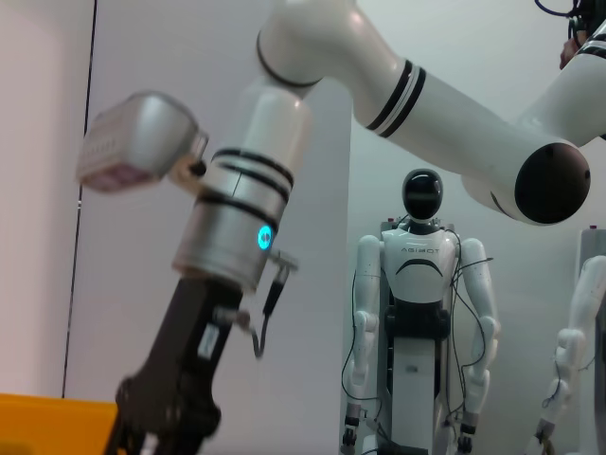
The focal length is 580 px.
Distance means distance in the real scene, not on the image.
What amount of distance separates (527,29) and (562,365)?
1.59 meters

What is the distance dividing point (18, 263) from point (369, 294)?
179.0 centimetres

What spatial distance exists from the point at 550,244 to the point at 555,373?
75.8 cm

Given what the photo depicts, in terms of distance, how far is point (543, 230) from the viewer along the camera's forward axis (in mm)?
2791

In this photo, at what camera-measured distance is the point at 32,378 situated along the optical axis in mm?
794

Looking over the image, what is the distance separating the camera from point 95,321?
34.06 inches

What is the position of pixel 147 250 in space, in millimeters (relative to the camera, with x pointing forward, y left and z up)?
(869, 225, -31)

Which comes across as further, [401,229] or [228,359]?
[401,229]

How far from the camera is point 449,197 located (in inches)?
111.28

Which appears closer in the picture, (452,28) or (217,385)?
(217,385)

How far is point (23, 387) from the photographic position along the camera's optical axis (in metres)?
0.77

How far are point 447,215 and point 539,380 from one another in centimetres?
88.0

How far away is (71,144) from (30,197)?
125mm

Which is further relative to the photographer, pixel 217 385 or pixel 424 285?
pixel 424 285

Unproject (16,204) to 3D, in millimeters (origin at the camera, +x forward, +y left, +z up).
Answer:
(760, 365, 33)

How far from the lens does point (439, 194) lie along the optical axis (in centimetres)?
229.1

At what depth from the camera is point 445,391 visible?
252.5 cm

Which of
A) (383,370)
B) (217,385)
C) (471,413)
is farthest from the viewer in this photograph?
(383,370)

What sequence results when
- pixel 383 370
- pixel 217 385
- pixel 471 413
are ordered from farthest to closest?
pixel 383 370 > pixel 471 413 > pixel 217 385

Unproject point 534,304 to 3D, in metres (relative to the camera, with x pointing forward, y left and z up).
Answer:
(2.774, -1.133, -0.357)

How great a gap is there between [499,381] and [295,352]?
2.23 metres

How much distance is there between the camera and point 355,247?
281.9 centimetres

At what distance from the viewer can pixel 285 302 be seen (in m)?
0.83
